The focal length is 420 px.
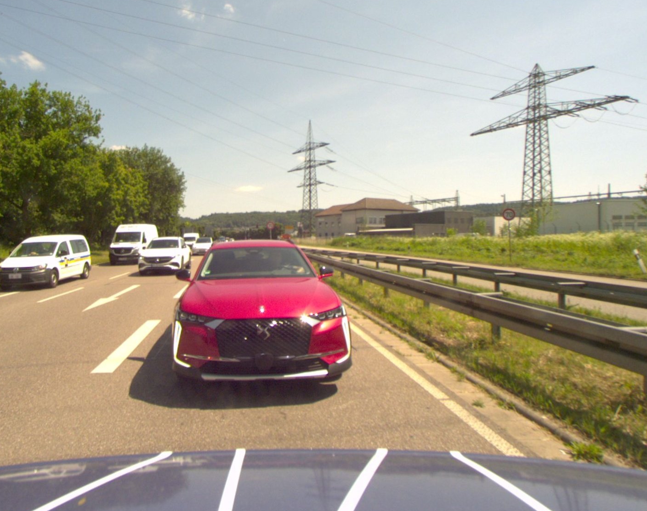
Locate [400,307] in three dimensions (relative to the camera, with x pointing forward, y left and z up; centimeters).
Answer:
(902, -141, -105)

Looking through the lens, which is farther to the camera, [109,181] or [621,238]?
[109,181]

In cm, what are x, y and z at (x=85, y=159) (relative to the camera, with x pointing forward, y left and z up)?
(2304, 1464, 588)

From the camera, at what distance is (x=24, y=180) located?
18683mm

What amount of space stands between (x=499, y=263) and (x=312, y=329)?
26039mm

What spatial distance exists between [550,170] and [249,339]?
65299 millimetres

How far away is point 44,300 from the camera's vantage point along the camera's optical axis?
10.6 metres

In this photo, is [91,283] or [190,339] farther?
[91,283]

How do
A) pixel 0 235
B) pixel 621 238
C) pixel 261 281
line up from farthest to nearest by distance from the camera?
pixel 0 235, pixel 621 238, pixel 261 281

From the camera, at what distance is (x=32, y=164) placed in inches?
844

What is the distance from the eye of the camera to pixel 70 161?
2214cm

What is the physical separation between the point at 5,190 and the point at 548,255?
3082 cm

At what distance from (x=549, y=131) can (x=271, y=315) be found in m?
65.5

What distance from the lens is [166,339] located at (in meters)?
3.87

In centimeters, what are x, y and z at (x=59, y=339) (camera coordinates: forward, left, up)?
(652, 458, -146)

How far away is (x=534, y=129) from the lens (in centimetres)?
6163

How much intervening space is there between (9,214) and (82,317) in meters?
32.2

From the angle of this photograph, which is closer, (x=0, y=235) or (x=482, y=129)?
(x=0, y=235)

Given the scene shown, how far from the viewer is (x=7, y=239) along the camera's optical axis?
3425cm

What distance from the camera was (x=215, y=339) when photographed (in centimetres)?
363

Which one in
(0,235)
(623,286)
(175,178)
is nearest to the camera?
(623,286)

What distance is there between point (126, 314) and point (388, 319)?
214 inches

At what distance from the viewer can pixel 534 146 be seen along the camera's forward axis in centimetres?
6167
